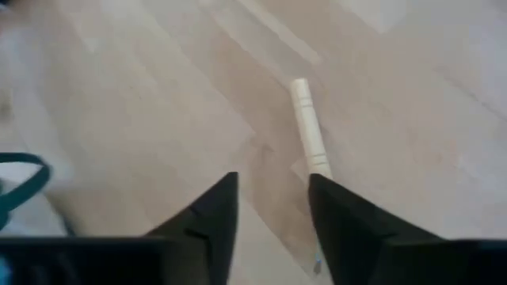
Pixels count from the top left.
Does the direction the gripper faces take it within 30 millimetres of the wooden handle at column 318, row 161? nope
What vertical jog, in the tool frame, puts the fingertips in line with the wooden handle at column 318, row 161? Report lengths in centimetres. 3.7 centimetres down
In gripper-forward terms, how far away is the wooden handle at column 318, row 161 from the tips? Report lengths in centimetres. ~10.1 centimetres
